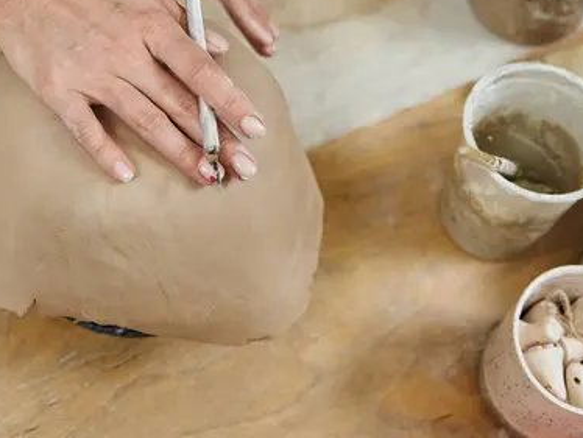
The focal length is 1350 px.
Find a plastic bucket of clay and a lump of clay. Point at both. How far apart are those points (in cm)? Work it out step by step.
Plastic bucket of clay: at (504, 200), depth ≈ 79.6 cm
Lump of clay: at (136, 222), depth ≈ 71.6 cm
Difference in the image plane ≈ 20.8 cm
Depth difference = 79.6 − 71.6 = 8.0 cm
Straight-line distance = √(difference in the image plane² + depth difference²) = √(20.8² + 8.0²) = 22.3 cm
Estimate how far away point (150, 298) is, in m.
0.74
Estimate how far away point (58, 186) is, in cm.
71.8
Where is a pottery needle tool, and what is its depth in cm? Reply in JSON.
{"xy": [201, 42], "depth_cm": 73.8}
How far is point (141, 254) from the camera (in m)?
0.73
